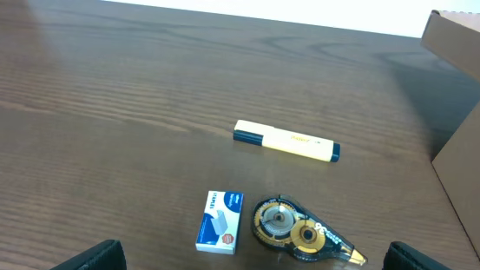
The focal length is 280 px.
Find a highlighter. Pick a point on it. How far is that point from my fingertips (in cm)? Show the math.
Where the fingertips would meet: at (248, 256), depth ≈ 9.5 cm
Highlighter: at (316, 148), depth ≈ 30.1 cm
Forward = object depth − fingertip depth = 30.1 − 9.5 = 20.6 cm
Right of the fingertips ≈ 7.0 cm
Down from the fingertips ≈ -4.3 cm
Total distance = √(forward² + right² + down²) = √(20.6² + 7.0² + (-4.3)²) = 22.2 cm
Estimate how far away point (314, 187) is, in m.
0.279
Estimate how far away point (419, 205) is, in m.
0.272
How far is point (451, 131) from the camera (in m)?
0.352
